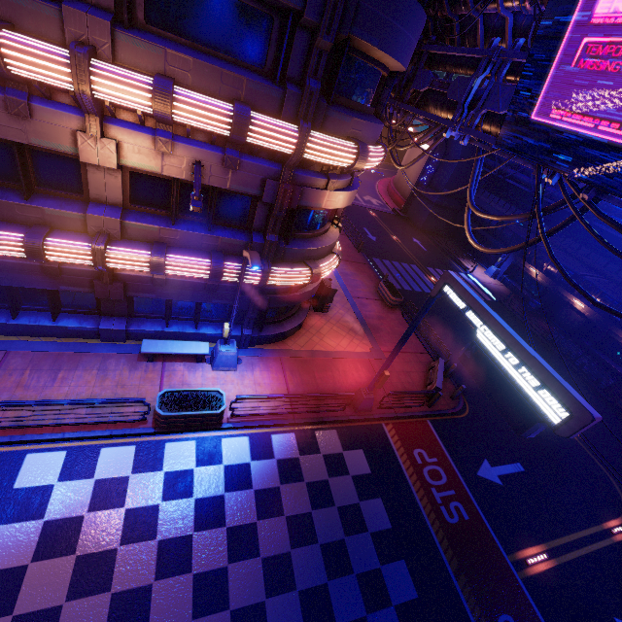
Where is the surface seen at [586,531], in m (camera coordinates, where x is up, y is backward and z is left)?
(-9.17, -12.96, -11.48)

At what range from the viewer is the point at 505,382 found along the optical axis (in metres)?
7.86

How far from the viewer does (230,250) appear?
446 inches

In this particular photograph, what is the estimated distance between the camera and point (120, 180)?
9367 millimetres

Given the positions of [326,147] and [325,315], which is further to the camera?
[325,315]

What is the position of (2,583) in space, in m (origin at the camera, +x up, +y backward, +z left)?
(-6.16, -7.03, 6.97)

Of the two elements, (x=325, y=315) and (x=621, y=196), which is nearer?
(x=621, y=196)

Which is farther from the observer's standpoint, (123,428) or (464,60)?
(464,60)

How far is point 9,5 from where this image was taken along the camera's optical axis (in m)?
6.45

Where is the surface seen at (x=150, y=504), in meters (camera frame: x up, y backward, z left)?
(-5.61, -8.99, 4.65)

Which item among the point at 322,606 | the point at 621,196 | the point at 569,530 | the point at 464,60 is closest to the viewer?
the point at 621,196

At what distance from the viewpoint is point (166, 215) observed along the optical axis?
10484mm

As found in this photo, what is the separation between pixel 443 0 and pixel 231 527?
65.6 ft

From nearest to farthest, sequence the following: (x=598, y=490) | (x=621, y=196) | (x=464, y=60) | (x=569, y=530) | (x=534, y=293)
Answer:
(x=621, y=196)
(x=464, y=60)
(x=569, y=530)
(x=598, y=490)
(x=534, y=293)

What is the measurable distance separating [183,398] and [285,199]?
25.1ft

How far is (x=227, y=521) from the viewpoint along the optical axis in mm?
9273

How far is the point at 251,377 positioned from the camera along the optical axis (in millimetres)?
13359

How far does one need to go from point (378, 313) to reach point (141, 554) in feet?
54.4

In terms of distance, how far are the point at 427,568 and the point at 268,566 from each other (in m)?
5.19

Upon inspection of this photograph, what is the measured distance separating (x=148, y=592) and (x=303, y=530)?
4.31 metres

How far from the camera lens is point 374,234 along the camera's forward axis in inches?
1298

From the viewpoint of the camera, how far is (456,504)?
12.0 m

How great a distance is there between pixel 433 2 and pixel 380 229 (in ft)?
73.6
